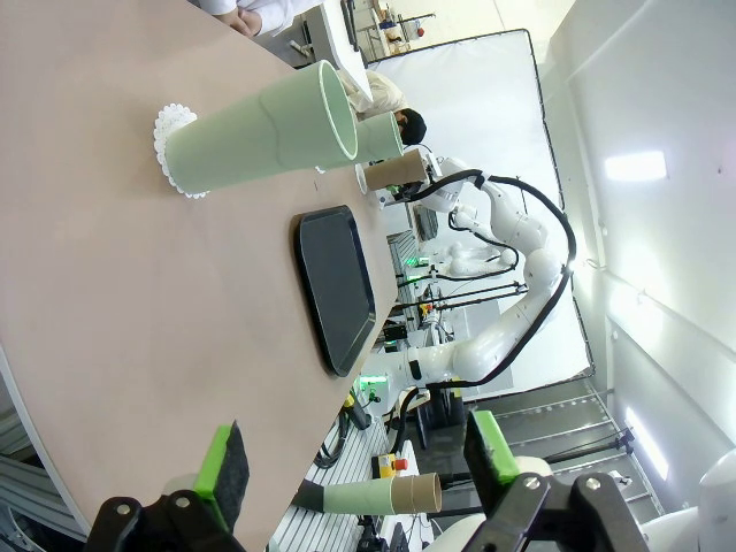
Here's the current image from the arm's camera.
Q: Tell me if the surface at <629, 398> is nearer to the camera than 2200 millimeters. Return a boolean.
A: false
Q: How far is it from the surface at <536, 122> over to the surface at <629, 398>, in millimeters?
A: 2890
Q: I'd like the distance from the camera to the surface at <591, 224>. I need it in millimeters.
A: 3837
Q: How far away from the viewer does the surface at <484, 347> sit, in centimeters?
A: 107.3
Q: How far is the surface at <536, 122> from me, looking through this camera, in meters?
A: 3.261
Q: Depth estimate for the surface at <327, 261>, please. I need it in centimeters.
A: 74.0
